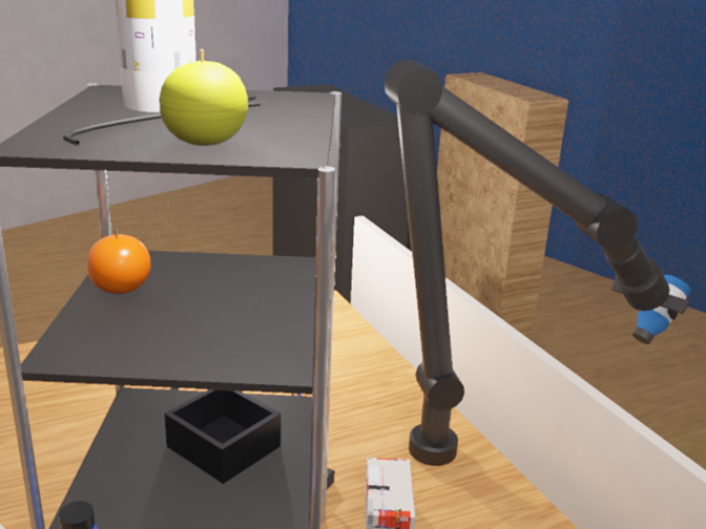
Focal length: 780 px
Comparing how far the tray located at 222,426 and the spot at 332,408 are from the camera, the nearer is the tray located at 222,426.
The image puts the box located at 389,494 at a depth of 1.10 m.
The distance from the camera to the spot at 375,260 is 1.75 m.
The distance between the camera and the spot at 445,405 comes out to 1.24 m.
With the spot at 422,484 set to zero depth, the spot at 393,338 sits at 0.49 m.
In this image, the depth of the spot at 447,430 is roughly 1.28 m.
